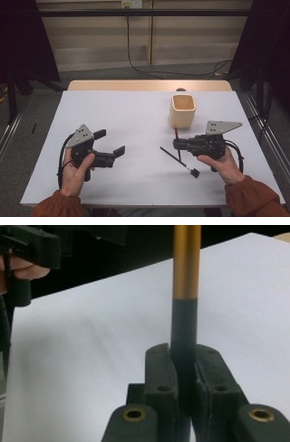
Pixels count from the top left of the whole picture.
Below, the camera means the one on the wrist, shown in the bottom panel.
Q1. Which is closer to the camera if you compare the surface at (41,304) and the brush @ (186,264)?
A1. The brush @ (186,264) is closer to the camera.

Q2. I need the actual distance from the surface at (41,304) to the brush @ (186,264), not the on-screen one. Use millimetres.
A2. Around 476 millimetres, point to point.

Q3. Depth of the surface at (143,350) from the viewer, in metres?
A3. 0.344 metres, roughly.

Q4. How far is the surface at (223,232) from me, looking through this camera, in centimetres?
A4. About 94.4 centimetres.

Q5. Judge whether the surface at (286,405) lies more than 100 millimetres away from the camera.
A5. Yes.

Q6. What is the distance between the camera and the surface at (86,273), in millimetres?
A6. Depth: 846 millimetres.

